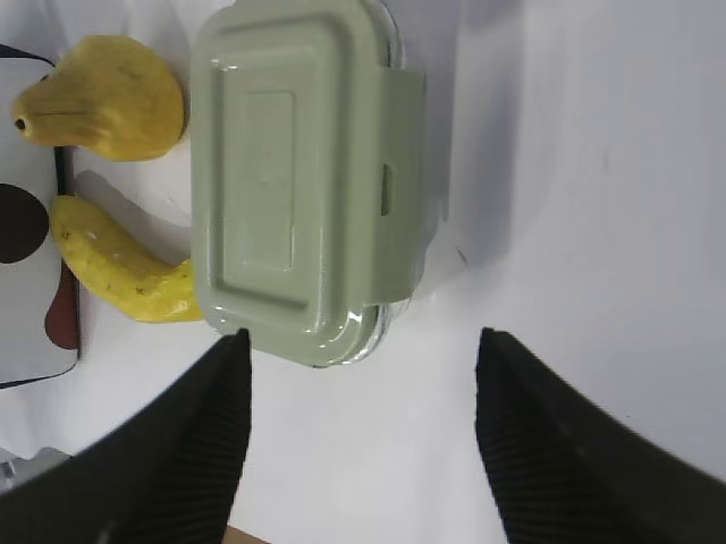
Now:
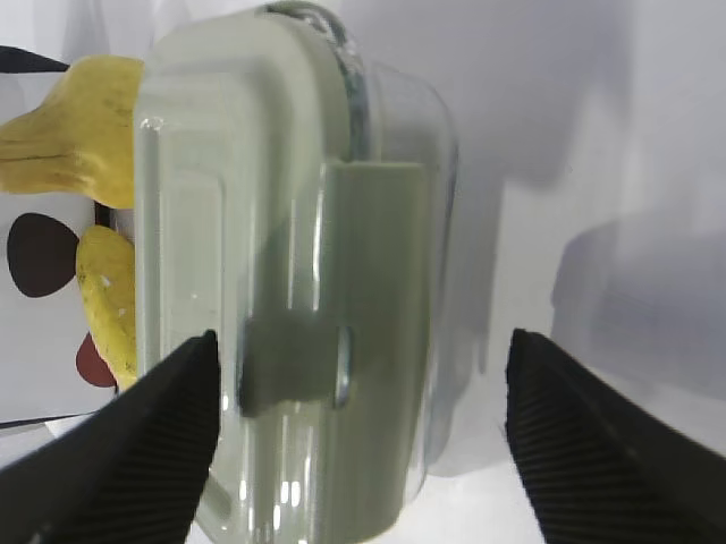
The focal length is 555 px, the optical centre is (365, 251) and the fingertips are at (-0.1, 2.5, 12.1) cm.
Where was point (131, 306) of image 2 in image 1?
[122, 251]
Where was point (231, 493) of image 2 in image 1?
[307, 298]
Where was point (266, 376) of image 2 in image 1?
[337, 206]
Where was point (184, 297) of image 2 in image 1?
[253, 183]
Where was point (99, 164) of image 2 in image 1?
[115, 119]
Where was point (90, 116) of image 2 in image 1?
[106, 79]
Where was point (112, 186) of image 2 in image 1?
[125, 138]
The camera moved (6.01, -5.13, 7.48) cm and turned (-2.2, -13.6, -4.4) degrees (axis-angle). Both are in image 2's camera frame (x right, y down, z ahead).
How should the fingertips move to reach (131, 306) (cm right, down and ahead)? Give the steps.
Match in image 1: (122, 251)
Lens distortion: small
Without the rotation = (122, 251) rotated by (2.2, 13.6, 4.4) degrees = (268, 218)
Parallax in x = 268 - 131 = 137 px
Pixels from centre = 268 - 365 = -97 px
Depth = (focal length * move right - pixels from centre * move ahead) / parallax = (555 * 6.01 - (-97) * 7.48) / 137 = (3335.55 - (-725.56)) / 137 = 4061.11 / 137 = 29.6 cm
Right of the camera = (x - centre x) * depth / focal length = (131 - 365) * 29.6 / 555 = -12.5 cm
Down from the camera = (y - centre y) * depth / focal length = (306 - 251) * 29.6 / 555 = 2.9 cm
From the fingertips = (right, down, depth) - fingertips = (-12.5, 2.9, 29.6) - (-0.1, 2.5, 12.1) = (-12.4, 0.4, 17.5) cm
Would closing now pinch that exact spot? no
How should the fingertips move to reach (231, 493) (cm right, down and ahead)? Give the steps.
Match in image 1: (307, 298)
Lens distortion: small
Without the rotation = (307, 298) rotated by (2.2, 13.6, 4.4) degrees = (437, 277)
Parallax in y = 277 - 493 = -216 px
Pixels from centre = 277 - 251 = 26 px
Depth = (focal length * move down - pixels from centre * move ahead) / parallax = (555 * (-5.13) - 26 * 7.48) / (-216) = (-2847.15 - 194.48) / (-216) = -3041.63 / (-216) = 14.1 cm
Right of the camera = (x - centre x) * depth / focal length = (231 - 365) * 14.1 / 555 = -3.4 cm
Down from the camera = (y - centre y) * depth / focal length = (493 - 251) * 14.1 / 555 = 6.1 cm
From the fingertips = (right, down, depth) - fingertips = (-3.4, 6.1, 14.1) - (-0.1, 2.5, 12.1) = (-3.3, 3.6, 2.0) cm
Would closing now pinch that exact spot? no
